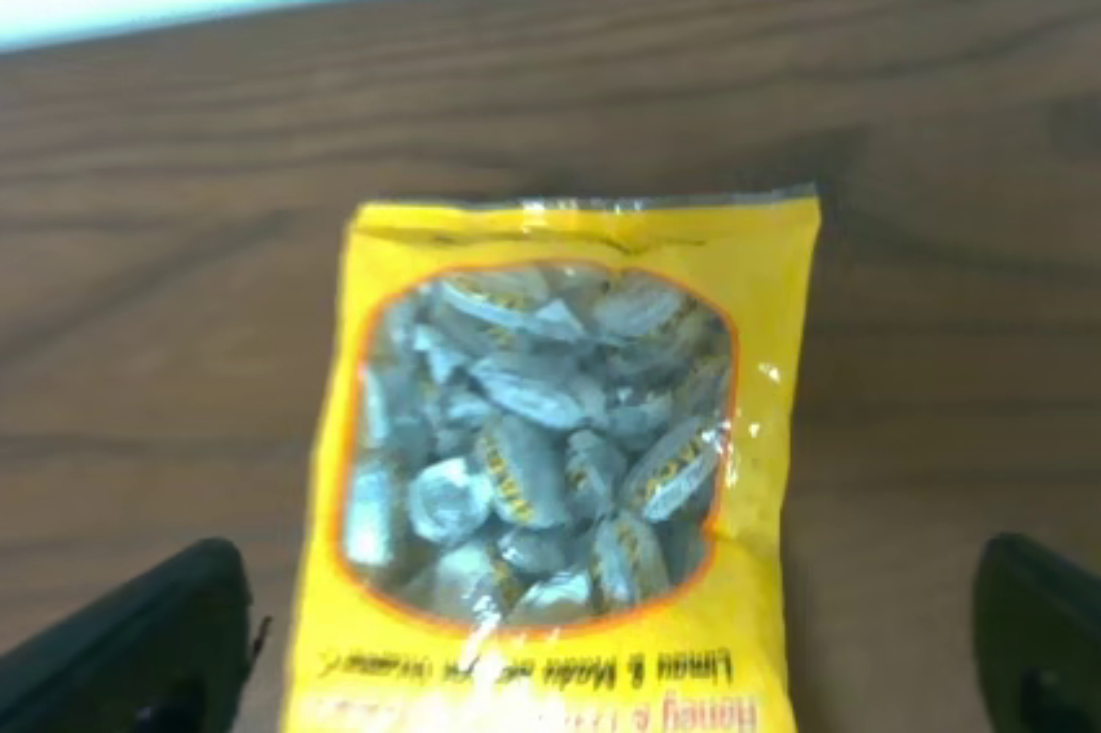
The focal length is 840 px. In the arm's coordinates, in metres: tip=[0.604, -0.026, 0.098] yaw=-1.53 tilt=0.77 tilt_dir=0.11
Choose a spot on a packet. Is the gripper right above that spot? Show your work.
Packet: pixel (540, 609)
Spot straight below the gripper: (622, 602)
Error right in the picture ≈ -0.016 m
Error up in the picture ≈ -0.002 m
Picture right, in the arm's axes = (cos(yaw), sin(yaw)) = (cos(-1.53), sin(-1.53)) = (0.041, -0.999)
Picture up, in the arm's axes = (-sin(yaw), cos(yaw)) = (0.999, 0.041)
Move = error right · picture right + error up · picture up = -0.016 · (0.041, -0.999) + (-0.002) · (0.999, 0.041) = (-0.003, 0.016) m
New position = tip + move = (0.604, -0.026) + (-0.003, 0.016) = (0.601, -0.010) m
Distance to move = √((-0.003)² + 0.016²) = 0.016 m
Lined up (within 0.02 m)? 0.016 < 0.02, so yes
